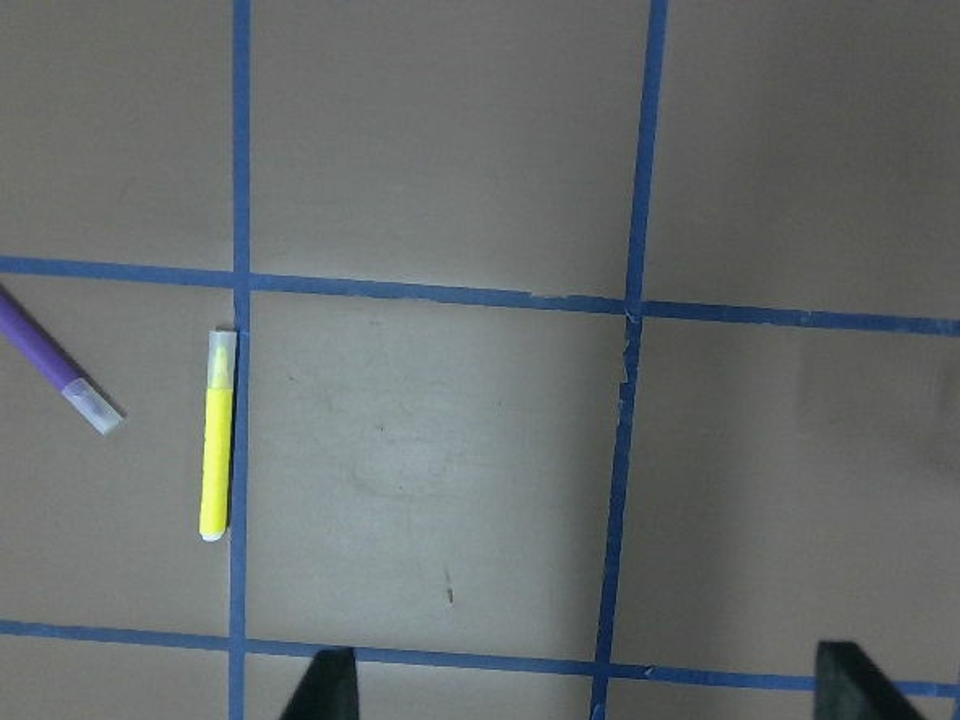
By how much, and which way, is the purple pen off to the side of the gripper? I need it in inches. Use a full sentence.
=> The horizontal offset in the image from the tool tip to the purple pen is 12.7 inches left.
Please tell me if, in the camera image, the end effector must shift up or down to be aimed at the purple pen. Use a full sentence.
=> In the camera picture, the jaws need to travel toward the purple pen by going up.
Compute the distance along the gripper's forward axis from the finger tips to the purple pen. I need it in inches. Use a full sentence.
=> Along the tool axis, the purple pen sits beyond the tool tip by 12.1 inches.
